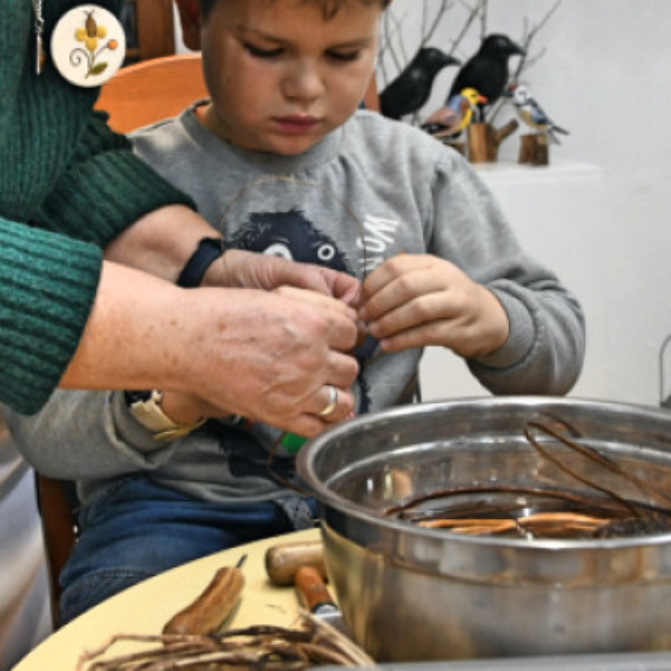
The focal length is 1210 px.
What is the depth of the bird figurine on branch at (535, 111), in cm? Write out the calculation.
Opposite edges: (508, 89), (560, 142)
Physical span ≈ 16.7 cm
Span in the image = sqrt((560 - 508)^2 + (142 - 89)^2) = 74 px
Distance = focal length * physical span / span in the image = 1210 * 16.7 / 74 = 273.1 cm
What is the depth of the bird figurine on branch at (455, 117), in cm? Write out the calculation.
Opposite edges: (435, 137), (481, 94)
Physical span ≈ 13.8 cm
Span in the image = sqrt((481 - 435)^2 + (137 - 94)^2) = 63 px
Distance = focal length * physical span / span in the image = 1210 * 13.8 / 63 = 265.0 cm
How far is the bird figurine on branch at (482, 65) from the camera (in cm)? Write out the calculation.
Opposite edges: (450, 99), (523, 48)
Physical span ≈ 19.7 cm
Span in the image = sqrt((523 - 450)^2 + (99 - 48)^2) = 89 px
Distance = focal length * physical span / span in the image = 1210 * 19.7 / 89 = 267.8 cm
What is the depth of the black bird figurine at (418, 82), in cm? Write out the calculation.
Opposite edges: (444, 51), (385, 117)
Physical span ≈ 18.7 cm
Span in the image = sqrt((444 - 385)^2 + (117 - 51)^2) = 89 px
Distance = focal length * physical span / span in the image = 1210 * 18.7 / 89 = 254.2 cm
